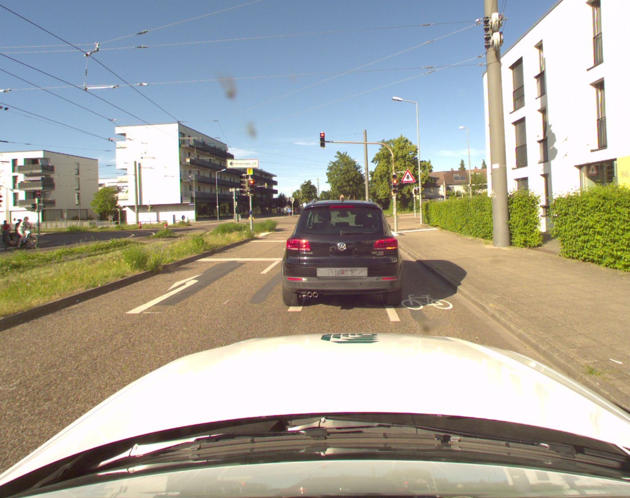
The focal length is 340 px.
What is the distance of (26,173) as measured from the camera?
6162cm

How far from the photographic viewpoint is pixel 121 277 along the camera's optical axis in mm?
7736

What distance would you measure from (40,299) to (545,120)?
17552 millimetres

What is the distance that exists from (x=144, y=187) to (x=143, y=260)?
56.7m

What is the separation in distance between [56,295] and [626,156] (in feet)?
47.7

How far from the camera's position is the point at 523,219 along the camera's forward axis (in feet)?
32.4

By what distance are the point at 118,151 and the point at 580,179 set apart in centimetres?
6485

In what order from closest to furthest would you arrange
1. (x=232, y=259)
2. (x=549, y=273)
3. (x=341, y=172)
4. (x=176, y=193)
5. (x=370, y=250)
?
(x=370, y=250) → (x=549, y=273) → (x=232, y=259) → (x=176, y=193) → (x=341, y=172)

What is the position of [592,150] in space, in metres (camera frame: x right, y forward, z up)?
(9.67, 10.80, 3.35)

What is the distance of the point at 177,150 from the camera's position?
57.4 metres

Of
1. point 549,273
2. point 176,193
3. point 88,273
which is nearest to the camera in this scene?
point 549,273

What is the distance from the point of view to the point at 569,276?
5.99 metres

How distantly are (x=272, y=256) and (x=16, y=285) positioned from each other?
18.9ft

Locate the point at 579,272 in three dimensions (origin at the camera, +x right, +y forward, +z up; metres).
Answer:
(5.01, 6.16, -0.45)

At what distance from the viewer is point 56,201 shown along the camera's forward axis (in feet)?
214

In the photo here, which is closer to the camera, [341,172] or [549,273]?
[549,273]

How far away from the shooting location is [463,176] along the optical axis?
68.9 meters

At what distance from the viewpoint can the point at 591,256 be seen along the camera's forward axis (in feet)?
23.3

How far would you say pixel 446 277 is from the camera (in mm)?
6702

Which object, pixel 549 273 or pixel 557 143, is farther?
pixel 557 143

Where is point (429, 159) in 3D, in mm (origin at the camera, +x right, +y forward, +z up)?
(17049, 48403, 13112)

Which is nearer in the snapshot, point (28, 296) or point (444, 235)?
point (28, 296)

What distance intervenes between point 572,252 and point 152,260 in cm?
1039
